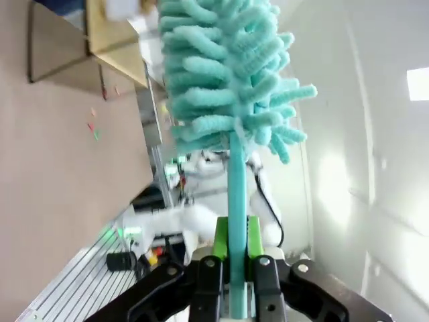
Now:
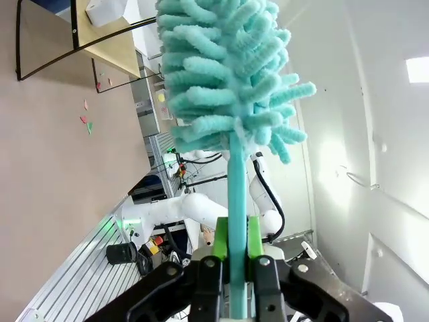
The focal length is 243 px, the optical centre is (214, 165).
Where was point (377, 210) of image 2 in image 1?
[376, 226]
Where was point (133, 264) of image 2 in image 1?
[132, 273]
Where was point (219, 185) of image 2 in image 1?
[219, 199]
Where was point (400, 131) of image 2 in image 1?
[400, 148]
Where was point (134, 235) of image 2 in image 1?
[134, 244]
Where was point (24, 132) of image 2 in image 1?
[33, 134]
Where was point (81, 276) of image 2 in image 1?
[81, 280]
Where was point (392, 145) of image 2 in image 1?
[392, 162]
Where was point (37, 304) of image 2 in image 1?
[36, 305]
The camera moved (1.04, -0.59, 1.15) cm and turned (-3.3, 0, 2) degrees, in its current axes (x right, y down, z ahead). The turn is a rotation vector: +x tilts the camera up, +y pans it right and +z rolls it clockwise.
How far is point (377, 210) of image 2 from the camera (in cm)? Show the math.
Match in image 1: (376, 226)
Lens distortion: too large to triangulate
Estimated depth ≈ 203.7 cm
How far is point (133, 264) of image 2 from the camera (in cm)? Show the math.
Match in image 1: (132, 273)
Lens distortion: too large to triangulate
Estimated depth ≈ 100.7 cm
